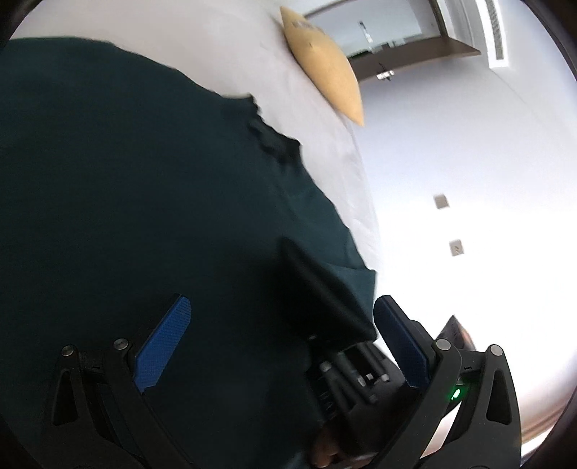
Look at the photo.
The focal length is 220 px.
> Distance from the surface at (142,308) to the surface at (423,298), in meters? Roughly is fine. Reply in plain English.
Around 1.71m.
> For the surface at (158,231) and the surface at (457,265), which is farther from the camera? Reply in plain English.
The surface at (457,265) is deeper.
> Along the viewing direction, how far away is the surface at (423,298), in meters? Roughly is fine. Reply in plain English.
About 1.33m.
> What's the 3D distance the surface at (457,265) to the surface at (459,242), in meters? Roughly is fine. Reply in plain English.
About 0.17m, straight-line.
